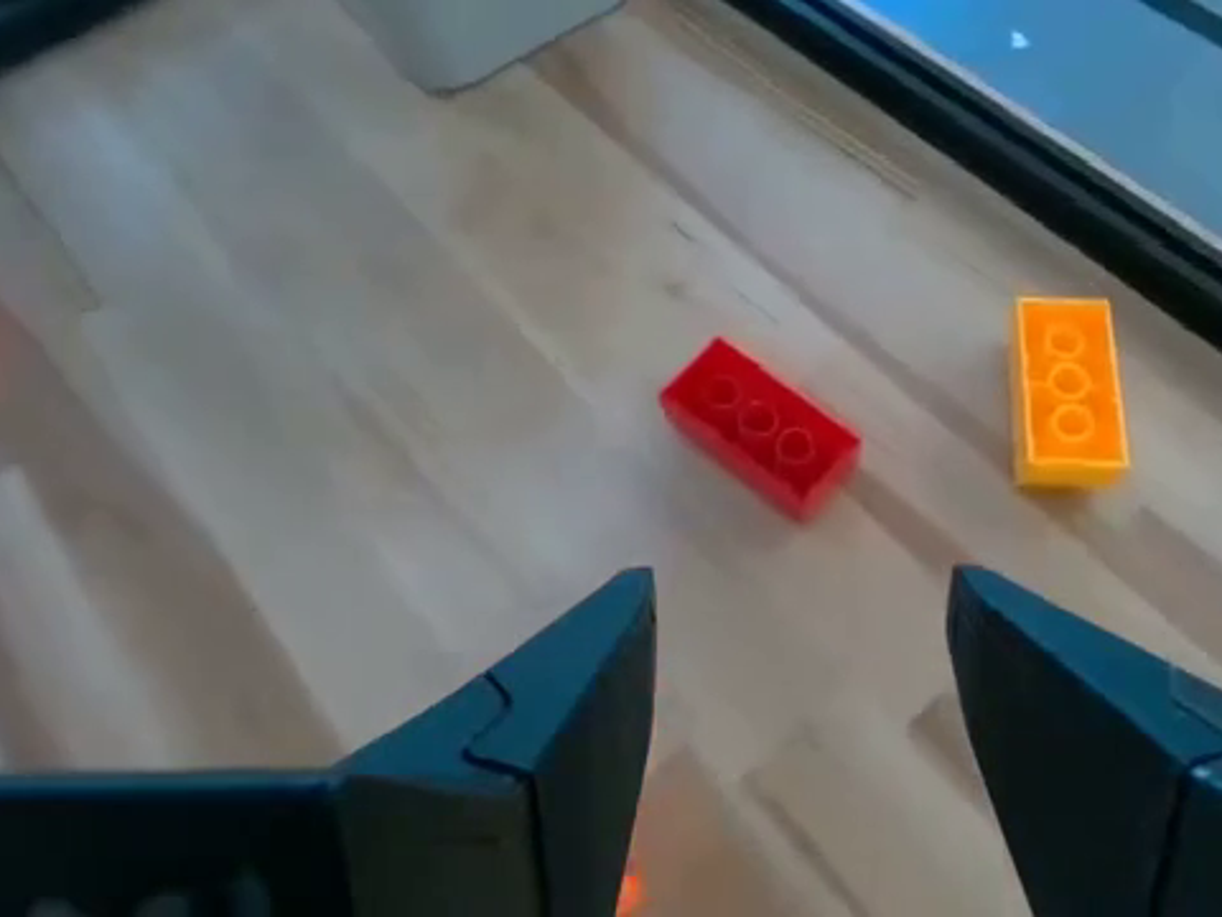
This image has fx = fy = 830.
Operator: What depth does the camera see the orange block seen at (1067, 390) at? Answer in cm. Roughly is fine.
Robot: about 28 cm
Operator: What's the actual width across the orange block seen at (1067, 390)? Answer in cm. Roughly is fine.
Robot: about 4 cm
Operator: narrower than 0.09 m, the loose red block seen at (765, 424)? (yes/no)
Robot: yes
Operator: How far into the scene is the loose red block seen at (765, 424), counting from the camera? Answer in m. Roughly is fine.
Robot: about 0.28 m
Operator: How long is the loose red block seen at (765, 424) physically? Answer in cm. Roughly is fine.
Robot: about 7 cm
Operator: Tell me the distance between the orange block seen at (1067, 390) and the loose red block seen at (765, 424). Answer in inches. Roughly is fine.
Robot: about 4 in
